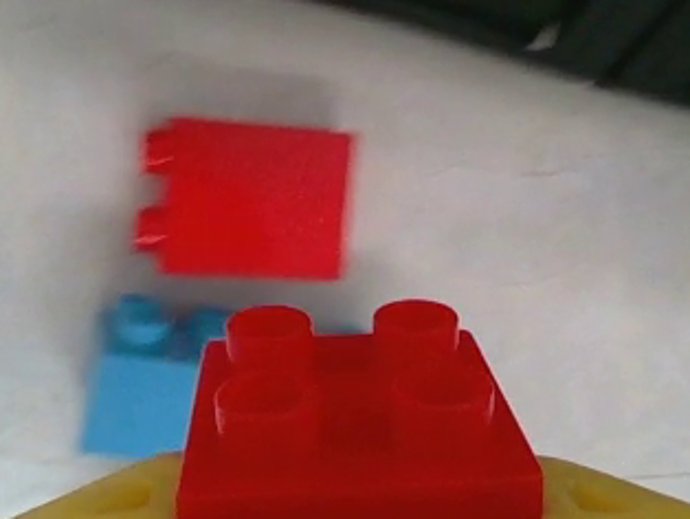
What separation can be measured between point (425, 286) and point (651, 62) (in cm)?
7.3

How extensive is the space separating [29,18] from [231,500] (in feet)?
0.429

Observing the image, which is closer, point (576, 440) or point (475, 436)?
point (475, 436)

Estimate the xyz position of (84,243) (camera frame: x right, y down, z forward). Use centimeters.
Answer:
(-5.5, -0.4, 18.2)

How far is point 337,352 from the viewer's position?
9.5cm

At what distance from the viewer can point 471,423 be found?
7.7cm

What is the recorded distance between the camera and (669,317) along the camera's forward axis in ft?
0.745

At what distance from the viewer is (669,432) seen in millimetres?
233

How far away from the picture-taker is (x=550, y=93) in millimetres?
206

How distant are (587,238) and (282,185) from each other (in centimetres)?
8.4

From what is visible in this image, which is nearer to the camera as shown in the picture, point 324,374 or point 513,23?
point 324,374

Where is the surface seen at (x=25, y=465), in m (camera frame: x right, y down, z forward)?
(-0.068, 0.043, 0.187)

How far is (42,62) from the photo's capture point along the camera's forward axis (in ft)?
0.566

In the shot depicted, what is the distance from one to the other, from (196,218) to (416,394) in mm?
100

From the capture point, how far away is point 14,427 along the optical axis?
0.185 meters

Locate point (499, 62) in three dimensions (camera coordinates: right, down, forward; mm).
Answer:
(37, -47, 201)

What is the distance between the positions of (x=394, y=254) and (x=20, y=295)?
8.2cm

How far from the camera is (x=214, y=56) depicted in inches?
7.16

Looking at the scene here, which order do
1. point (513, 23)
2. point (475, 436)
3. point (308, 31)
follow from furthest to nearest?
point (308, 31) > point (513, 23) > point (475, 436)

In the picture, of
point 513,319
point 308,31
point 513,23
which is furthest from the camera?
point 513,319

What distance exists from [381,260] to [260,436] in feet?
0.413

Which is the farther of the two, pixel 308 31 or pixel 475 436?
pixel 308 31

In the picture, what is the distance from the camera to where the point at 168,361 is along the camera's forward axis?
15.9 cm
